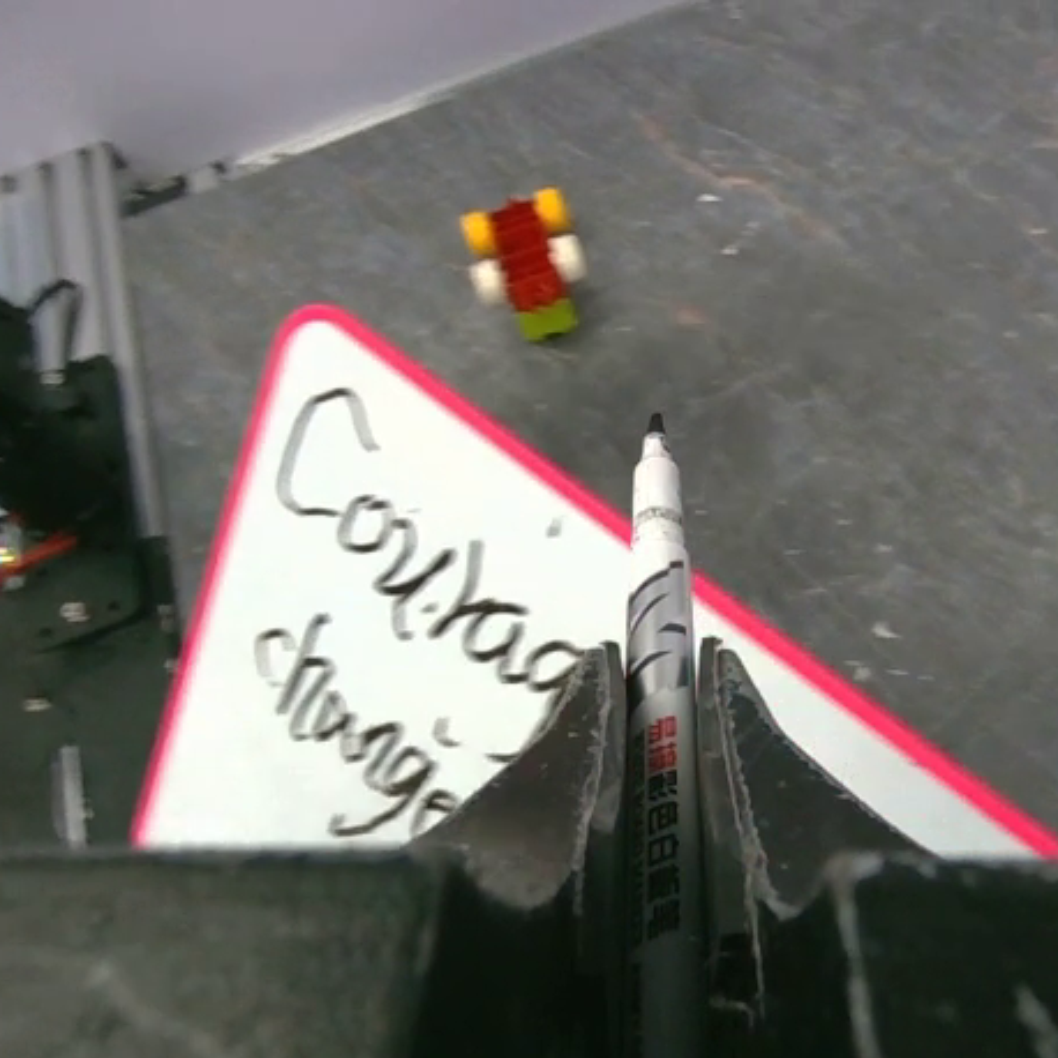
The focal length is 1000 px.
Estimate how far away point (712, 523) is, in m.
0.542
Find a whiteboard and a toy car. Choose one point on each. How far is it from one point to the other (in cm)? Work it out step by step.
Whiteboard: at (416, 578), depth ≈ 34.9 cm
Toy car: at (525, 271), depth ≈ 57.8 cm
Gap across the image ≈ 17.3 cm
Depth gap = 57.8 - 34.9 = 22.9 cm
Total distance = sqrt(gap across the image^2 + depth gap^2) = sqrt(17.3^2 + 22.9^2) = 28.7 cm
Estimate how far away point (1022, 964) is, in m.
0.031
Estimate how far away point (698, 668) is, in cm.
13.5
